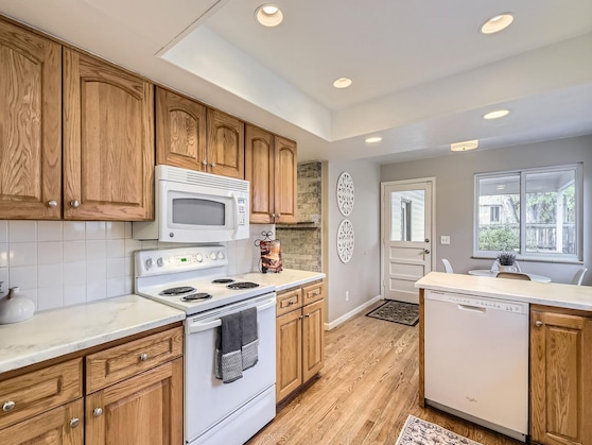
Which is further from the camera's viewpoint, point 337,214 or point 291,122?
point 337,214

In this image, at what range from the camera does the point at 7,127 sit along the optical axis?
111cm

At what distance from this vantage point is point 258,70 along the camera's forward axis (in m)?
1.98

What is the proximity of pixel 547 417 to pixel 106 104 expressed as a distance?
10.1 feet

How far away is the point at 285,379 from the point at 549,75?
2691 millimetres

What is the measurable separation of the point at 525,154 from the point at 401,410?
13.4 feet

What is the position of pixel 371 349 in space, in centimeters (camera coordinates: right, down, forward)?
(84, 144, 316)

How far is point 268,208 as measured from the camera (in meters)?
2.51

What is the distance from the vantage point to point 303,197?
382cm

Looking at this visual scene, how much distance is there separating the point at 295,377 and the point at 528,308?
1.65 m

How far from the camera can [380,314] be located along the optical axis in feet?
14.5

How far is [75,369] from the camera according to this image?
1023mm

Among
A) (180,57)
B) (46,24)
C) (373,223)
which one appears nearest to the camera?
(46,24)

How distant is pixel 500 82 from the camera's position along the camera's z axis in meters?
2.01

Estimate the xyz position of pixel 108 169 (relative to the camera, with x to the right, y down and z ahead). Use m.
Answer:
(-1.01, -0.28, 1.44)

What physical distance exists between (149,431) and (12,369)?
2.21 ft

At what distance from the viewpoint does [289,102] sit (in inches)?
89.5

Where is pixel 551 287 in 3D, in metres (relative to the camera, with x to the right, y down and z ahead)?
(1.79, 0.46, 2.07)

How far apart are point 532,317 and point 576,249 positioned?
10.4 ft

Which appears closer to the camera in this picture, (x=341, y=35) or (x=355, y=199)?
(x=341, y=35)

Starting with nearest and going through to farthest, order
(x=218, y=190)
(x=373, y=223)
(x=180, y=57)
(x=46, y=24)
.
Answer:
(x=46, y=24)
(x=180, y=57)
(x=218, y=190)
(x=373, y=223)

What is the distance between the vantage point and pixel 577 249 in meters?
3.93

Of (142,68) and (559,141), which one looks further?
(559,141)
